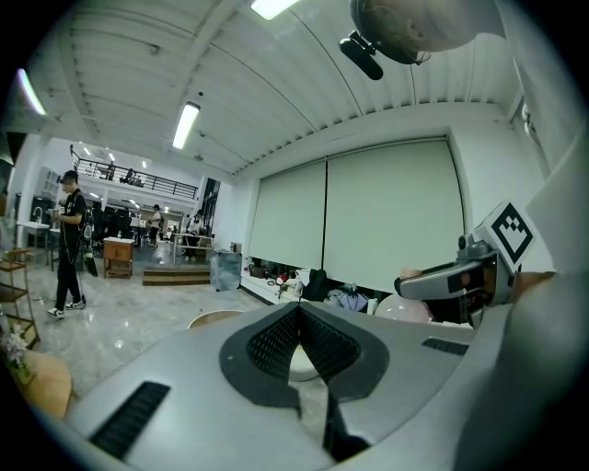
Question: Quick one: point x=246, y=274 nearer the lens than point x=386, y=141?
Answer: no

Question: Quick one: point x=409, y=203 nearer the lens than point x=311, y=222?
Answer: yes

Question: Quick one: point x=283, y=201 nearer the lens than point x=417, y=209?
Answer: no

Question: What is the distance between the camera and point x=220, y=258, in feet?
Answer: 8.0 ft

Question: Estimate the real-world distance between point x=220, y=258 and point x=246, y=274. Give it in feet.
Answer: 2.1 ft

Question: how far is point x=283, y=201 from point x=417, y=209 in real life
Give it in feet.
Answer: 6.7 ft

